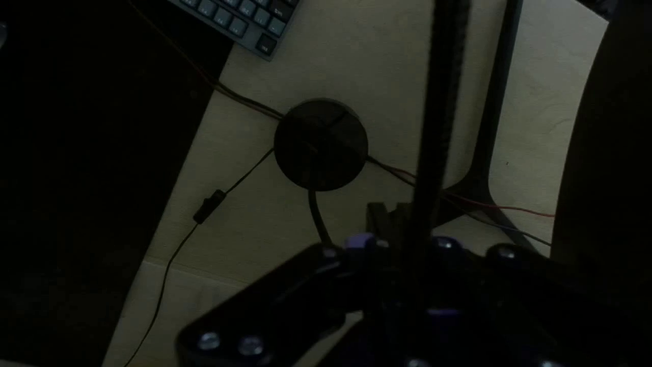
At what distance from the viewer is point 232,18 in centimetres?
43.8

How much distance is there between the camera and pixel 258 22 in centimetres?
44.1

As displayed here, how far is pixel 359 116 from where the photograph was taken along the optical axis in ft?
1.742

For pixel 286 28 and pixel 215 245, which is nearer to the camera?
pixel 286 28

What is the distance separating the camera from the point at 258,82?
1.630 ft

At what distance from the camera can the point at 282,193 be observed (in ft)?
1.822

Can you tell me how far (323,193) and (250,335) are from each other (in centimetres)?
47.8

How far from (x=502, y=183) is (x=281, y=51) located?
1.299ft

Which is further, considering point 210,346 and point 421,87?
point 421,87

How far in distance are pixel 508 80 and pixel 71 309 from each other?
731 mm

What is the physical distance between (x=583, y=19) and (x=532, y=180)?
240 mm

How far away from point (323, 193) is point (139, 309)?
0.339 metres

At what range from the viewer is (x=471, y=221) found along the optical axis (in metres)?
0.614

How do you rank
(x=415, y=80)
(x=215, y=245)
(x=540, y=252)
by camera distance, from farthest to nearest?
(x=540, y=252)
(x=215, y=245)
(x=415, y=80)

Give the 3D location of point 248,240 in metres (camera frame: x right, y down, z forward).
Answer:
(-0.119, 0.085, 0.574)

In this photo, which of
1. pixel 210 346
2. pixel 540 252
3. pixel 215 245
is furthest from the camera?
pixel 540 252

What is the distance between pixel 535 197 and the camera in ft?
2.015

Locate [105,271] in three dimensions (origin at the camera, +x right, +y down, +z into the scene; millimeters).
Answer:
(-326, 127, 552)

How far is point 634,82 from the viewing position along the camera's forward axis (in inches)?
13.94

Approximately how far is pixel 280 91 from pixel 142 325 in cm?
42.8

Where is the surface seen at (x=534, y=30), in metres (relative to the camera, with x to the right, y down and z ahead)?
(0.291, -0.216, 0.524)

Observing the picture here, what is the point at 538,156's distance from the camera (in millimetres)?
590

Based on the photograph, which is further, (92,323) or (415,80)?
(92,323)
